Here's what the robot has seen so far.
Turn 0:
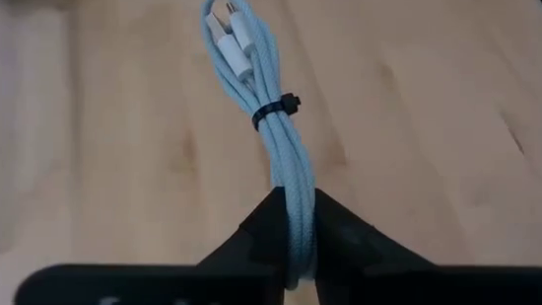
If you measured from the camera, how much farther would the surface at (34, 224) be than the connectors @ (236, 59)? 9.4cm
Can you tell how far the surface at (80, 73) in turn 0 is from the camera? 24.8cm
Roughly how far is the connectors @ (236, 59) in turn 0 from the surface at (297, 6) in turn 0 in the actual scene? 13.7cm
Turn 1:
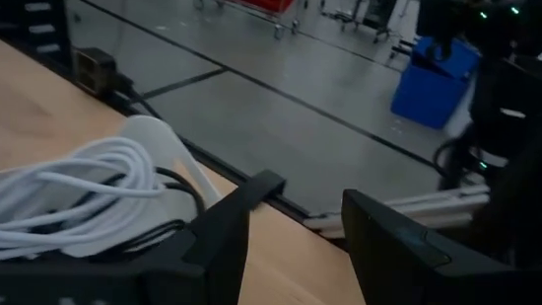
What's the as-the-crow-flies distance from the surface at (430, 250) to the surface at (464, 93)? 238.1cm
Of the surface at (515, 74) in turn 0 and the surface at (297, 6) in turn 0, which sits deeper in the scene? The surface at (297, 6) in turn 0
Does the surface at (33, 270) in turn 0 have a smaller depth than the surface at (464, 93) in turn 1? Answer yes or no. Yes
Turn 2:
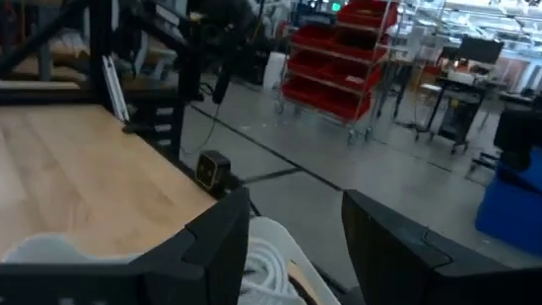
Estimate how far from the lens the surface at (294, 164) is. 274.0cm
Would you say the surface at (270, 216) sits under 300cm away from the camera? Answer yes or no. Yes
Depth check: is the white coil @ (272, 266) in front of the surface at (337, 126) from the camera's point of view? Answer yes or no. Yes
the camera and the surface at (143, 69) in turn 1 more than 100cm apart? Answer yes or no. Yes
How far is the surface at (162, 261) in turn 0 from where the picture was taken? 18.8cm
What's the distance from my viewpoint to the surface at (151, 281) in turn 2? 3.6cm
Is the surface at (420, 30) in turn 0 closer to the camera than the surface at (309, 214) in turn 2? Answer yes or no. Yes
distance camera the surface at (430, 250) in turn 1 6.6cm
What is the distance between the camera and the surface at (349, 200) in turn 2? 9.9cm
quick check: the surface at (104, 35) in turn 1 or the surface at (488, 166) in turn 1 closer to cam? The surface at (488, 166) in turn 1
